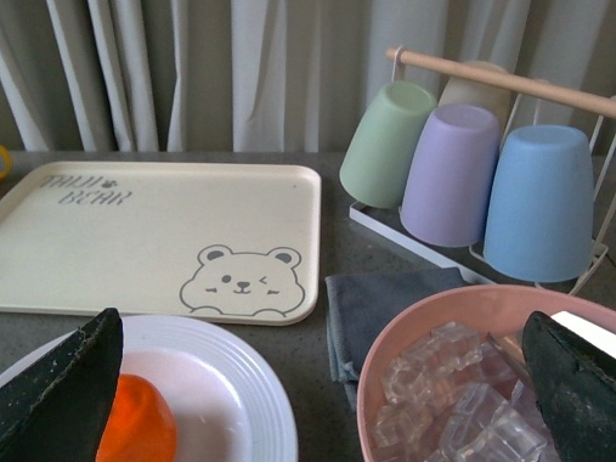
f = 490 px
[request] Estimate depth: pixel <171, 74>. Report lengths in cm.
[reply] Somewhere near 62.9 centimetres.
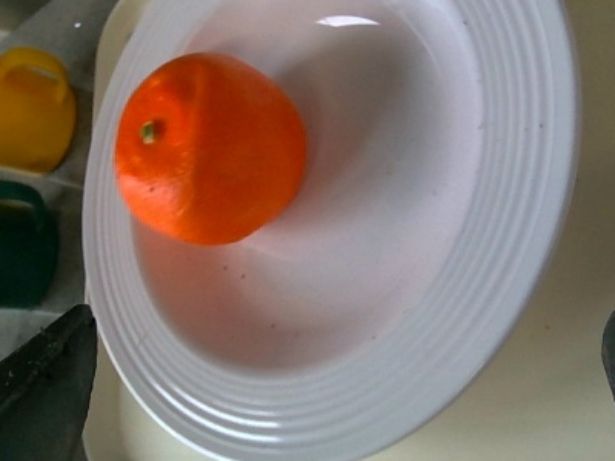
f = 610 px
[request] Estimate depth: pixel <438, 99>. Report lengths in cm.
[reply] Somewhere near 21.4 centimetres.
